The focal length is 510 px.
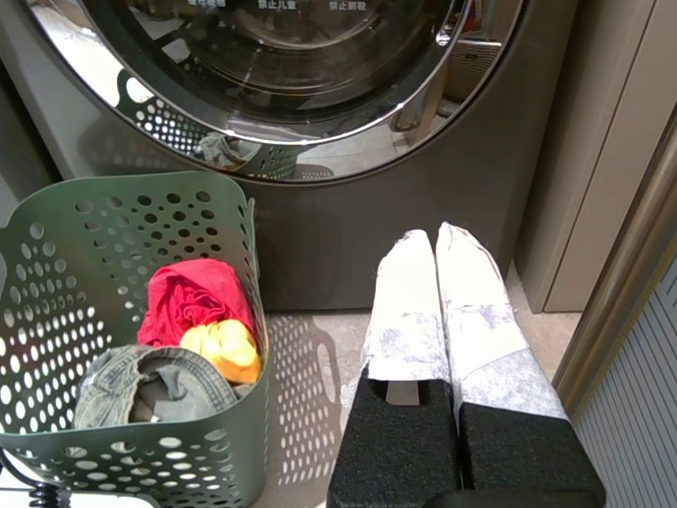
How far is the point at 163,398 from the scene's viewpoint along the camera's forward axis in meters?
0.64

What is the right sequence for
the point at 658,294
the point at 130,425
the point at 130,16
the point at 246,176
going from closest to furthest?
the point at 658,294
the point at 130,425
the point at 130,16
the point at 246,176

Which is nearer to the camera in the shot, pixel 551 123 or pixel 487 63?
pixel 487 63

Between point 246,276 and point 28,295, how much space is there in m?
0.26

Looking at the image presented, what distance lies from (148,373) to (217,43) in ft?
1.26

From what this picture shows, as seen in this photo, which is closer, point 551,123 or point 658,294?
point 658,294

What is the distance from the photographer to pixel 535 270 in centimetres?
83.2

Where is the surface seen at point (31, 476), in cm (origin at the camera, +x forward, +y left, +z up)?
(48.7, 27.8, -20.3)

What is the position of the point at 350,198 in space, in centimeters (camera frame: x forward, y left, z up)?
(70.9, -1.7, 7.7)

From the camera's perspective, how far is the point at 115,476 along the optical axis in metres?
0.49

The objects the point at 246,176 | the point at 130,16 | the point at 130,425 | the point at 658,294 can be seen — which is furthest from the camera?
the point at 246,176

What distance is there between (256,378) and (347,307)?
0.722 ft

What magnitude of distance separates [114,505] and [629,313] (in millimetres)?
455

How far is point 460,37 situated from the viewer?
1.814 feet

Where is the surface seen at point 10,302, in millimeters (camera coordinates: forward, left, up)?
(578, 349, -53)

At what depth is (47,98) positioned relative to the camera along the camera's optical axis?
25.11 inches

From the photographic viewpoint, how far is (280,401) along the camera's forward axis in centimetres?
78.5

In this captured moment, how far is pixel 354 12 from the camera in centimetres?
54.5

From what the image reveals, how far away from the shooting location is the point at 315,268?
0.81 metres

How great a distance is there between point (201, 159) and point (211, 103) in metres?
0.08

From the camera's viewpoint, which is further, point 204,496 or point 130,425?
point 204,496

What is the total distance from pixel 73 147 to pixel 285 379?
435mm

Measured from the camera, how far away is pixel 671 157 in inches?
11.79
